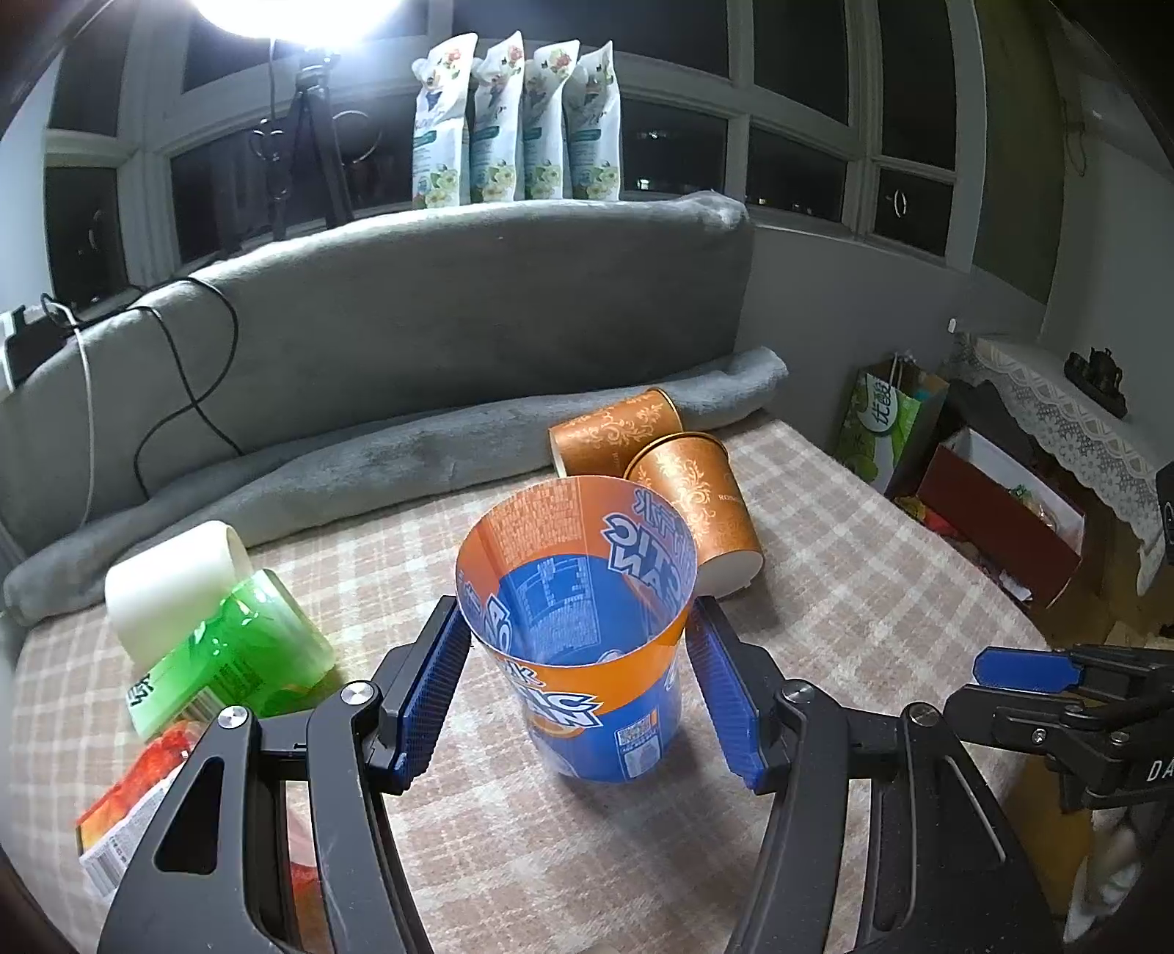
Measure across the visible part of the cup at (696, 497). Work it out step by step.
Physical span ≈ 10.1 cm
Endpoints: (661, 438), (748, 584)
Apparent span = √((748 − 661)² + (584 − 438)²) = 170 px
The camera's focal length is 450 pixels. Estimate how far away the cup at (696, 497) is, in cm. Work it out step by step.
Distance = focal length × physical span / apparent span = 450 × 10.1 / 170 = 26.7 cm
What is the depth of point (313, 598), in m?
0.25
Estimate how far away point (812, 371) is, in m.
0.54
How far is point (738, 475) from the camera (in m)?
0.35
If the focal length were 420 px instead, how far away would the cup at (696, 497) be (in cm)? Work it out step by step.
Distance = focal length × physical span / apparent span = 420 × 10.1 / 170 = 25.0 cm
